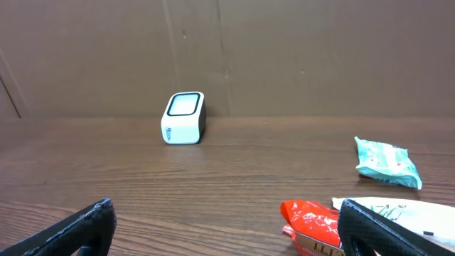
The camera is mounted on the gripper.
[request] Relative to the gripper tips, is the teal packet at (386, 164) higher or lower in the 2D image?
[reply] higher
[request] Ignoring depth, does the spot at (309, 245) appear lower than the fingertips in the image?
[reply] yes
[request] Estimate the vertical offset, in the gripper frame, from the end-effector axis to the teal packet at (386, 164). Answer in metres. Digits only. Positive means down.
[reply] 0.129
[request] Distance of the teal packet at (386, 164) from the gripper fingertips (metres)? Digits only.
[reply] 0.360
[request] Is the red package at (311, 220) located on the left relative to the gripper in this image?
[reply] no
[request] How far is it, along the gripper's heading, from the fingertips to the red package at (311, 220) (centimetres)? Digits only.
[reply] 10.9
